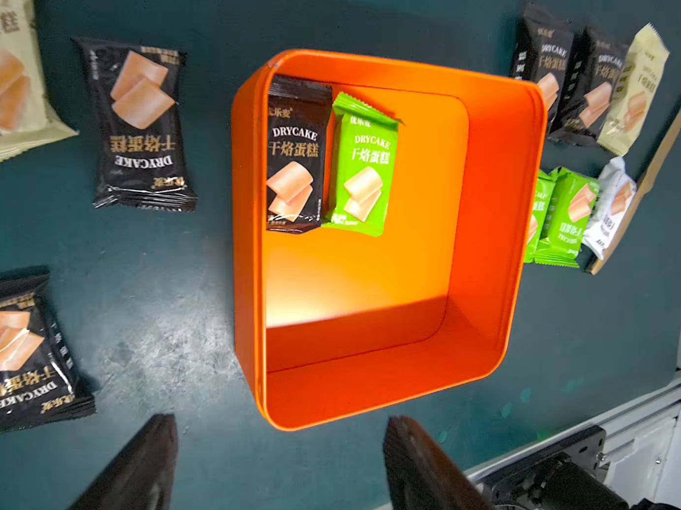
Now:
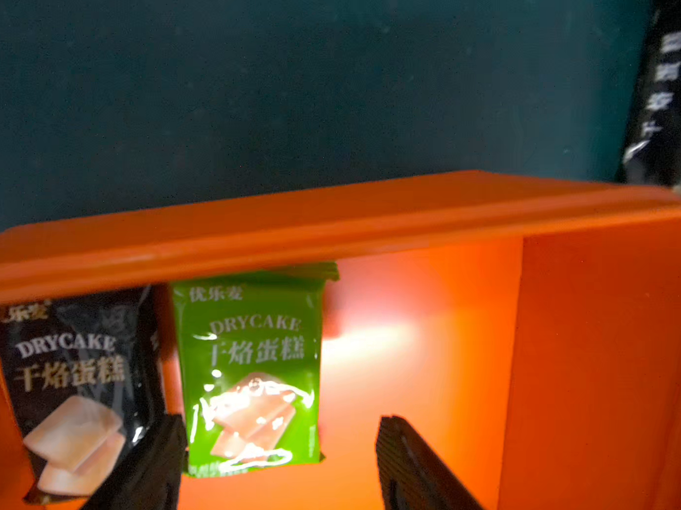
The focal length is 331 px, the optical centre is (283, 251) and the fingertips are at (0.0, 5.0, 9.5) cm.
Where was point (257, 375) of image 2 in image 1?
[368, 169]
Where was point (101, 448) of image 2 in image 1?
[301, 192]
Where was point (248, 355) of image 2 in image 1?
[367, 157]
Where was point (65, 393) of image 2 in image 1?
[290, 159]
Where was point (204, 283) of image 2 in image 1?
[357, 115]
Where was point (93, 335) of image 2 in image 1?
[308, 130]
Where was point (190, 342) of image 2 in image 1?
[345, 145]
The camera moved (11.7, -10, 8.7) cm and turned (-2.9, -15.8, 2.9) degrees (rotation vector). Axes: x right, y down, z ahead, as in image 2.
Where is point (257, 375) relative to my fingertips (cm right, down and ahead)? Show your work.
Same point in image 1: (368, 169)
Lens distortion: small, but non-square pixels can throw off triangulation
Estimated depth ~ 10.1 cm
Right of the camera ~ -0.8 cm
Down from the camera ~ 3.6 cm
Offset = (right, down, depth) - fingertips = (-0.8, 3.6, 10.1) - (0.0, 5.0, 9.5) = (-0.8, -1.4, 0.6) cm
Between the fingers? maybe
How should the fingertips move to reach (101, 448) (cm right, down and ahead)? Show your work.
Same point in image 1: (301, 192)
Lens distortion: small
Without the rotation = (301, 192) rotated by (2.9, 15.8, -2.9) degrees = (393, 167)
Disparity in x = 393 - 101 = 292 px
Pixels from centre = 393 - 283 = 110 px
Depth = (focal length * move right - pixels from centre * move ahead) / disparity = (331 * 11.7 - 110 * 8.7) / 292 = (3872.7 - 957) / 292 = 2915.7 / 292 = 10.0 cm
Right of the camera ~ -5.5 cm
Down from the camera ~ 5.6 cm
Offset = (right, down, depth) - fingertips = (-5.5, 5.6, 10.0) - (0.0, 5.0, 9.5) = (-5.5, 0.6, 0.5) cm
Between the fingers? no
